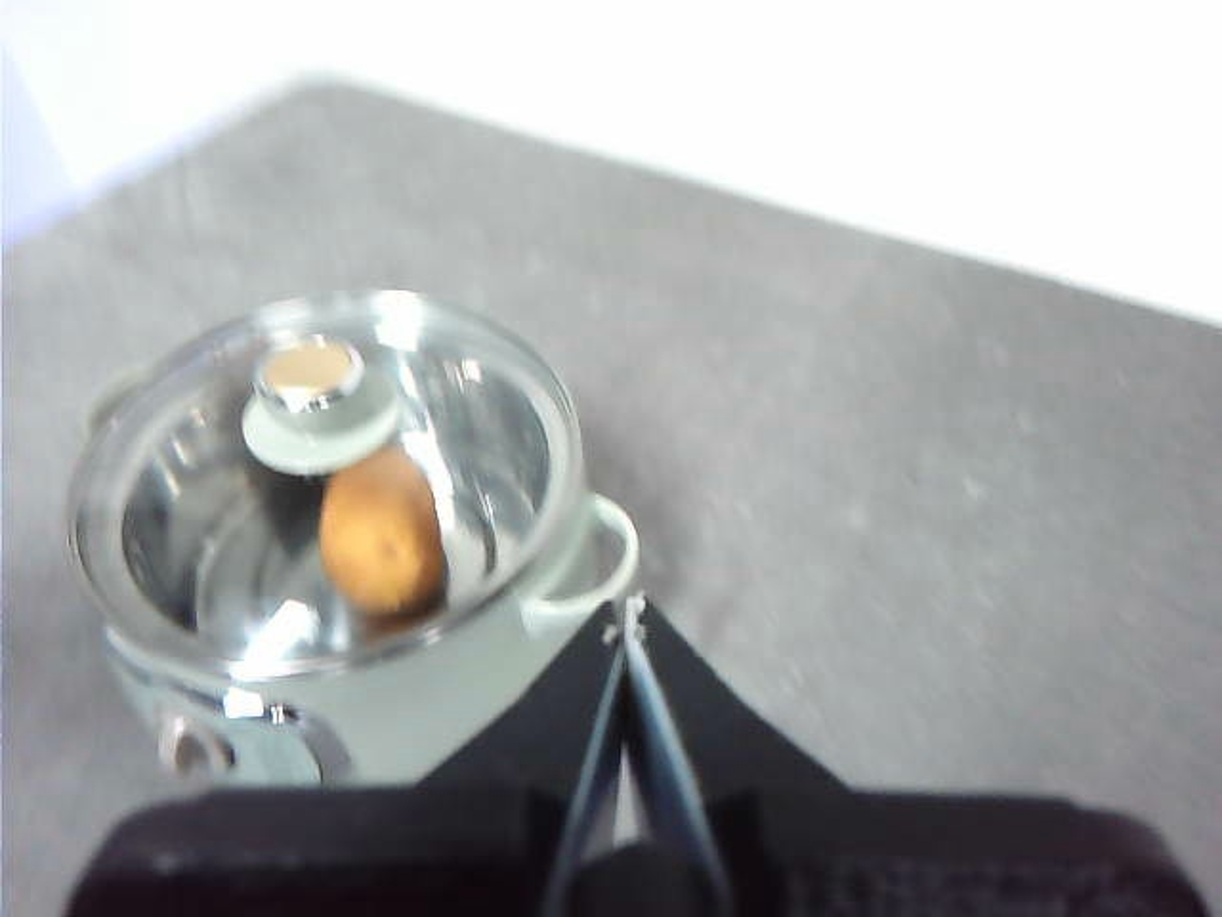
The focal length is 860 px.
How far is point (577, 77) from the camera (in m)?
0.863
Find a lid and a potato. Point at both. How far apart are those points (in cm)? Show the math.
Lid: pixel (210, 472), depth ≈ 47.3 cm
Potato: pixel (379, 535), depth ≈ 43.5 cm
Gap across the image ≈ 10.7 cm
Depth gap = 47.3 - 43.5 = 3.8 cm
Total distance = sqrt(gap across the image^2 + depth gap^2) = sqrt(10.7^2 + 3.8^2) = 11.4 cm
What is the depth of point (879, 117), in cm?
74.1
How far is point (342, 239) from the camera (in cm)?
79.0
